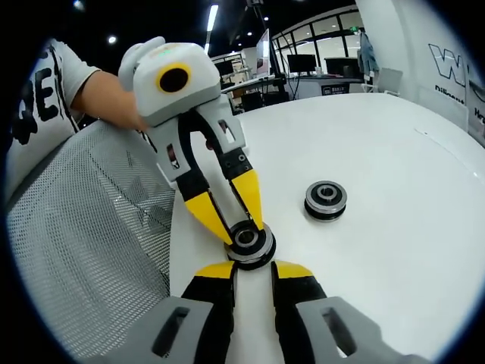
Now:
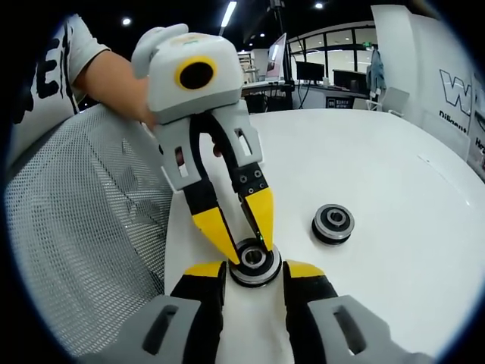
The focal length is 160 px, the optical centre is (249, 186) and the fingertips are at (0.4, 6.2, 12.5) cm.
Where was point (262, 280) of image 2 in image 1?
[256, 258]
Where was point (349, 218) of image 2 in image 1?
[341, 192]
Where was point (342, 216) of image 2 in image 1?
[333, 191]
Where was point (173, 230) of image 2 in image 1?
[177, 226]
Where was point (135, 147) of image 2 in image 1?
[137, 155]
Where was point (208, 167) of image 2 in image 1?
[202, 161]
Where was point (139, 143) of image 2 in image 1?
[140, 151]
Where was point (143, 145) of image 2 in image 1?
[144, 153]
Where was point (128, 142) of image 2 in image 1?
[132, 155]
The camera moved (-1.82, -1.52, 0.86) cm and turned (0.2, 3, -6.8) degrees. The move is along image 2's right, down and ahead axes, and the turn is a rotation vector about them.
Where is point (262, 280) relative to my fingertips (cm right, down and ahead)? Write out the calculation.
Same point in image 1: (256, 258)
Lens distortion: too large to triangulate
Depth by eye ≈ 10.5 cm
Right of the camera ≈ 1.0 cm
Down from the camera ≈ 7.0 cm
From the fingertips = (right, down, depth) - fingertips = (1.0, 7.0, 10.5) - (0.4, 6.2, 12.5) = (0.6, 0.8, -2.0) cm
Between the fingers? yes
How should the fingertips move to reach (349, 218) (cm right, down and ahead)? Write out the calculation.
Same point in image 1: (341, 192)
Lens distortion: too large to triangulate
Depth by eye ≈ 13.2 cm
Right of the camera ≈ 9.7 cm
Down from the camera ≈ 3.2 cm
From the fingertips = (right, down, depth) - fingertips = (9.7, 3.2, 13.2) - (0.4, 6.2, 12.5) = (9.3, -3.0, 0.7) cm
Between the fingers? no
